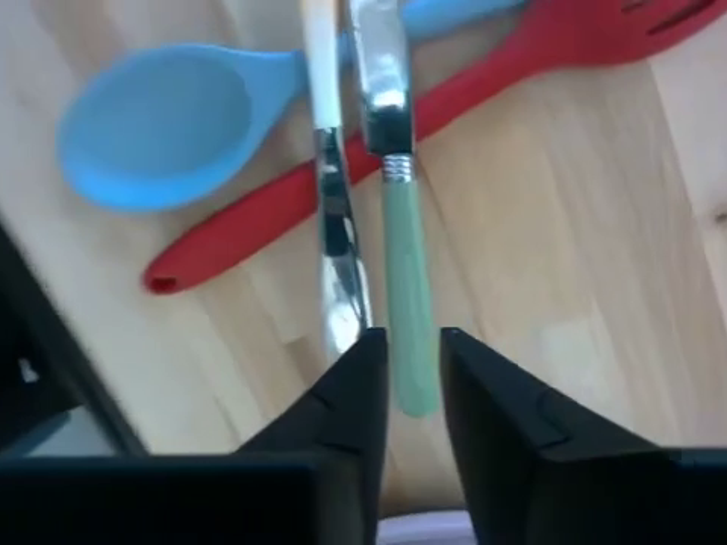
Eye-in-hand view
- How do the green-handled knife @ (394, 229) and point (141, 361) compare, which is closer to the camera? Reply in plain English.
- Weighing the green-handled knife @ (394, 229) against point (141, 361) for camera distance, the nearer is the green-handled knife @ (394, 229).
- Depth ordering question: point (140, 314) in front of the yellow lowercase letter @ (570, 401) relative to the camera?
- I don't see a yellow lowercase letter.
